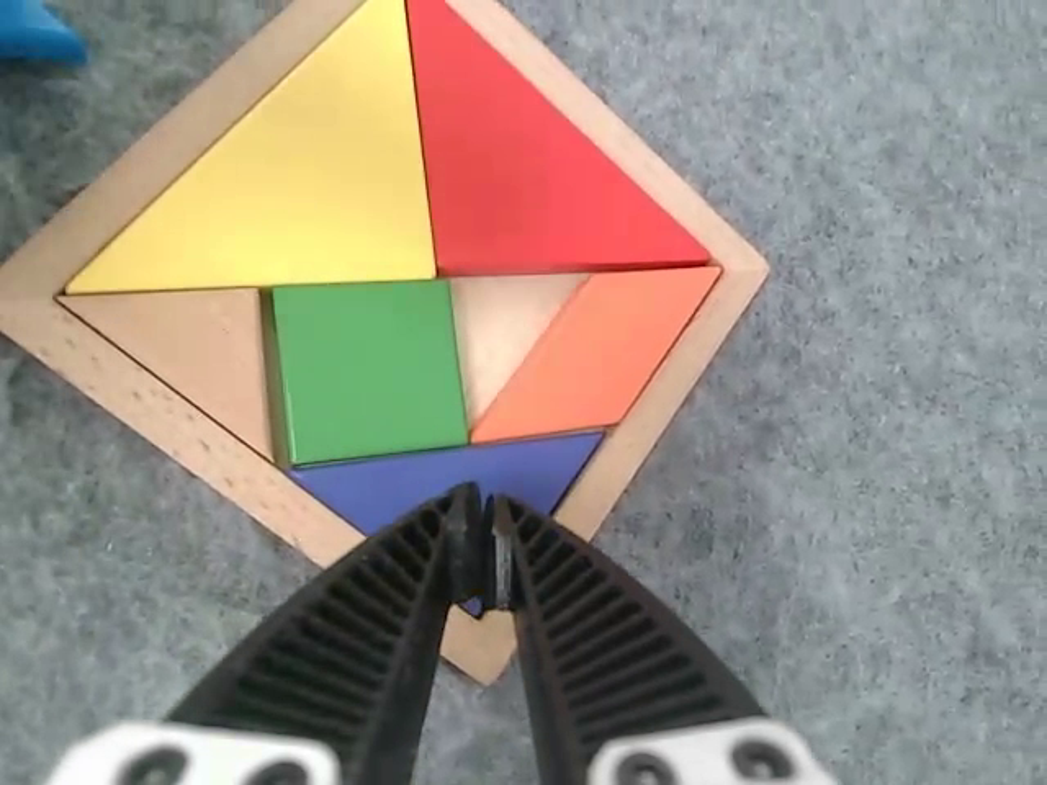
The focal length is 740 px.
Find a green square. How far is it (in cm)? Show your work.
Position in the image: (368, 350)
Endpoints: (280, 377), (456, 355)
Size in pixels = sqrt((456 - 280)^2 + (377 - 355)^2) = 177 px
Real size ≈ 3.5 cm
Distance = focal length * real size / size in pixels = 740 * 3.5 / 177 = 14.6 cm
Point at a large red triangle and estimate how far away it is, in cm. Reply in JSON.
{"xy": [529, 197], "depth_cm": 16.8}
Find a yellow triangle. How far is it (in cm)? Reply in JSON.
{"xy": [306, 195], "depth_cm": 15.2}
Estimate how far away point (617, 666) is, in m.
0.091
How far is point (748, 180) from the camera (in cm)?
19.9
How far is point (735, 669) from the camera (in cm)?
17.8
